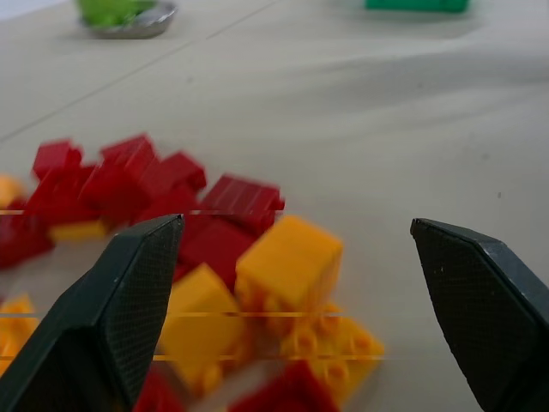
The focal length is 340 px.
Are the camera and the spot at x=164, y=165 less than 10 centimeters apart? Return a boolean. False
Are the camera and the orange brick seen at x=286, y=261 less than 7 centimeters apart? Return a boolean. False
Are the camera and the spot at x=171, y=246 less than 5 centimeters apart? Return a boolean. False
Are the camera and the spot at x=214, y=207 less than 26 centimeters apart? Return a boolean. True
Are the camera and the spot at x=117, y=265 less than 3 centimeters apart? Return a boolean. False
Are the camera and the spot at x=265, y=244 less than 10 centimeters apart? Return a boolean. False
